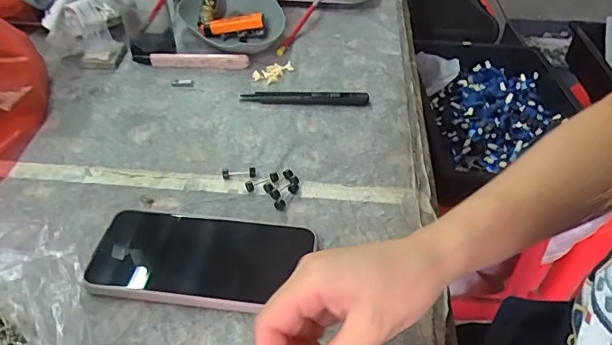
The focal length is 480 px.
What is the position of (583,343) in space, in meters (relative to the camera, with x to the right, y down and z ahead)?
(0.138, 0.085, 0.241)

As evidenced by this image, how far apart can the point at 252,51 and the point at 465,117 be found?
1.574 ft

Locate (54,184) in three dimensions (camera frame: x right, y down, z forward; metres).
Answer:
(-0.222, 0.010, 0.425)

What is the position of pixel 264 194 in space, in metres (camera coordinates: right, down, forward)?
(-0.036, 0.019, 0.420)

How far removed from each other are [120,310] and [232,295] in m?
0.078

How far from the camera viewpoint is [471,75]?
1.004 metres

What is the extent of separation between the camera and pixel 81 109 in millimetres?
506

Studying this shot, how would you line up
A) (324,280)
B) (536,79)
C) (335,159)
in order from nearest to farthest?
(324,280)
(335,159)
(536,79)

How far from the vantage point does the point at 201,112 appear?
50.7 centimetres

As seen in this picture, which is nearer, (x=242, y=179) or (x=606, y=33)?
(x=242, y=179)

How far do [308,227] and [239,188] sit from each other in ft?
0.255

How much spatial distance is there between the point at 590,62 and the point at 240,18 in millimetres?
779

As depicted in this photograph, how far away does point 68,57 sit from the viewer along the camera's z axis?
58.7cm

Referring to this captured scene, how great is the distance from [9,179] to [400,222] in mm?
347

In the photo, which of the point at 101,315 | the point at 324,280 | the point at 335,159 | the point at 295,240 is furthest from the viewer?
the point at 335,159

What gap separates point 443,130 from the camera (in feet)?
2.888

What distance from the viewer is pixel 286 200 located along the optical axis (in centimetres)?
41.5

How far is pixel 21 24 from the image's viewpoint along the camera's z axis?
0.639 metres

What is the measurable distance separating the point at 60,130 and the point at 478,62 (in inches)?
32.68

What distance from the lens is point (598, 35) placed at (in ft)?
3.323

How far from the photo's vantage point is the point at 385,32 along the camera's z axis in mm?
635

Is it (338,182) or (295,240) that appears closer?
(295,240)

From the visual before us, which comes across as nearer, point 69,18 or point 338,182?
point 338,182
